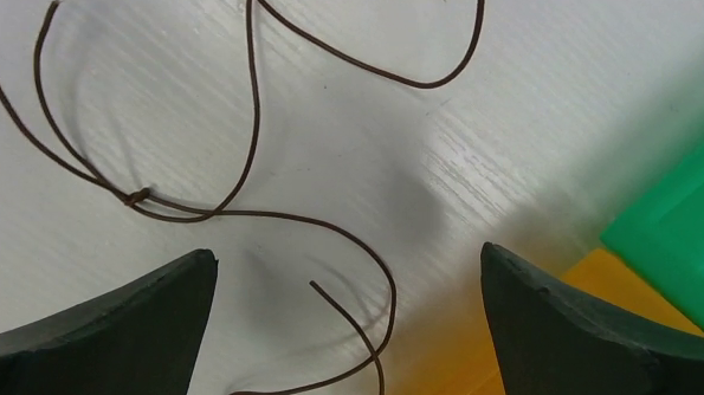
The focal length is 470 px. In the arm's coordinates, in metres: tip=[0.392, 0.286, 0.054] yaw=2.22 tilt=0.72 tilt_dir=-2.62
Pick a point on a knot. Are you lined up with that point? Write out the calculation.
Knot: at (141, 195)
Going straight down, the gripper lands at: (341, 237)
Offset right in the picture ~ -0.070 m
Offset up in the picture ~ 0.018 m
Picture right, in the arm's axes = (cos(yaw), sin(yaw)) = (cos(2.22), sin(2.22)) = (-0.605, 0.797)
Picture up, in the arm's axes = (-sin(yaw), cos(yaw)) = (-0.797, -0.605)
Move = offset right * picture right + offset up * picture up = -0.070 * (-0.605, 0.797) + 0.018 * (-0.797, -0.605) = (0.028, -0.067) m
Target = tip + move = (0.392, 0.286) + (0.028, -0.067) = (0.420, 0.219) m
Length of the move = sqrt(0.028**2 + (-0.067)**2) = 0.073 m
Lined up (within 0.02 m)? 0.073 >= 0.02, so no
